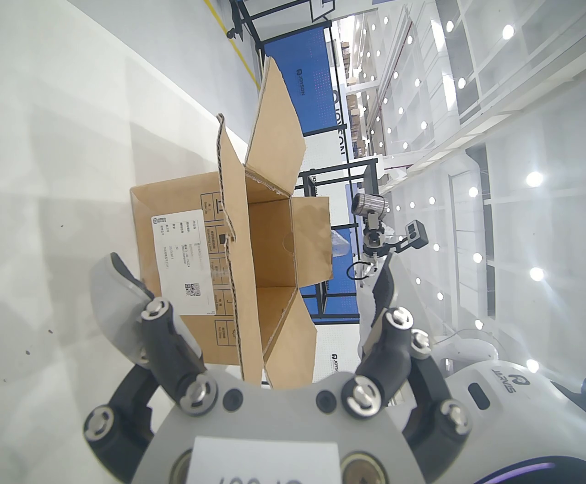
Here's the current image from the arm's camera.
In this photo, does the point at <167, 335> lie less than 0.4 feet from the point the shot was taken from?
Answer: Yep
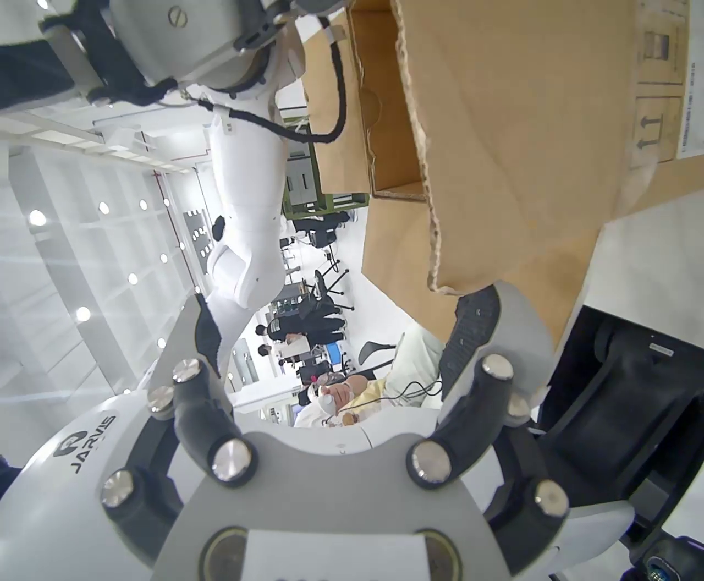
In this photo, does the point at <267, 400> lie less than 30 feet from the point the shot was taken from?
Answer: Yep
